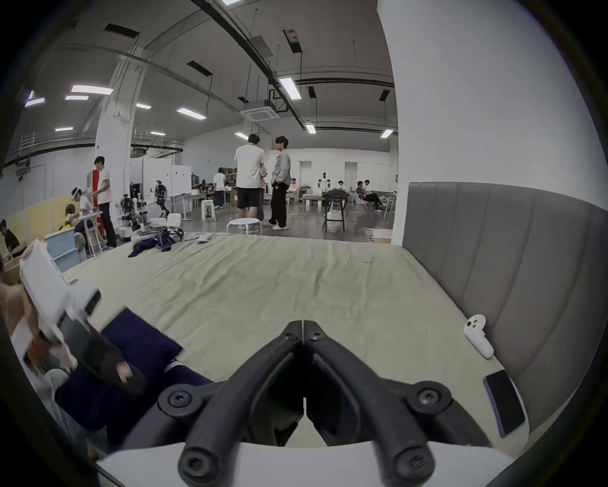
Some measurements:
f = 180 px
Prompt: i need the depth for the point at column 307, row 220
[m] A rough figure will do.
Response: approximately 4.41 meters

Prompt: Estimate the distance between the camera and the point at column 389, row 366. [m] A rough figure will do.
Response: approximately 0.28 meters

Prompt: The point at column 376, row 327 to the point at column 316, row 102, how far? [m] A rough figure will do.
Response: approximately 9.79 meters

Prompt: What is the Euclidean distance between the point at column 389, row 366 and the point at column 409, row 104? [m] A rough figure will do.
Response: approximately 1.49 meters

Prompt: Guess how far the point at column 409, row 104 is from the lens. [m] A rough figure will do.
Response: approximately 0.88 meters

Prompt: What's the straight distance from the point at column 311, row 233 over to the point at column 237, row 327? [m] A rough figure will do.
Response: approximately 2.86 meters

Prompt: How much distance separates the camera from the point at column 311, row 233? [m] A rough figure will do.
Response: approximately 3.21 meters

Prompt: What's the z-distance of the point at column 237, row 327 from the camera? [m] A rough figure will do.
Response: approximately 0.39 meters

